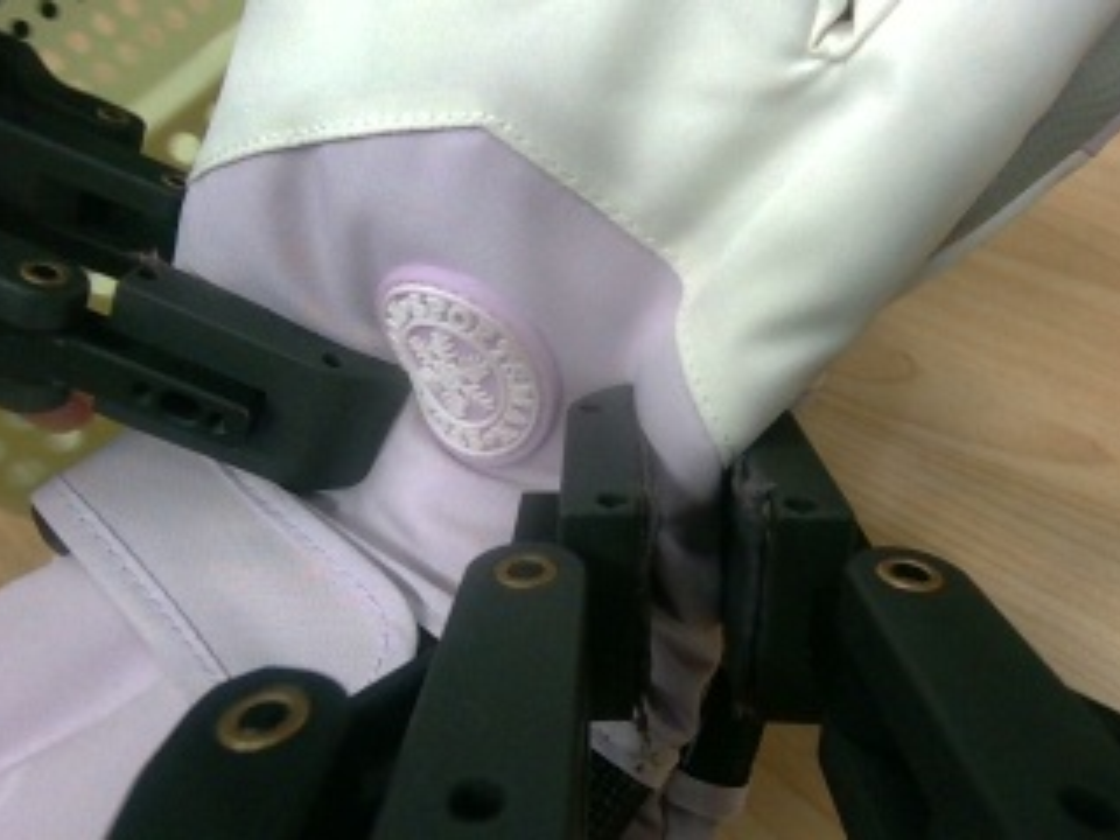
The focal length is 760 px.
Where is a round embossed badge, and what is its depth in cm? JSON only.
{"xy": [470, 355], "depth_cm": 9.1}
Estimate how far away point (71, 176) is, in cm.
12.5
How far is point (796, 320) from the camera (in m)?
0.08
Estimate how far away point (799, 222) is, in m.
0.07
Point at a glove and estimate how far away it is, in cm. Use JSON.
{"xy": [568, 201], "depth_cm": 8.0}
